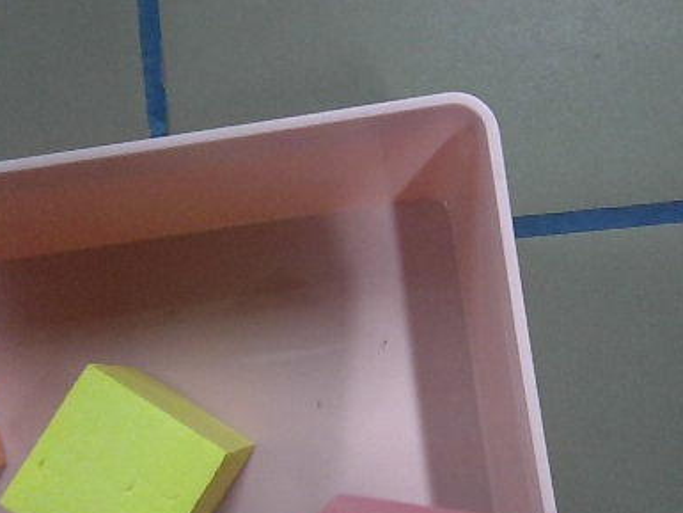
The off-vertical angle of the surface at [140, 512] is 89°.
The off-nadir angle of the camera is 10°.
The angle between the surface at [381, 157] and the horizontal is 86°.
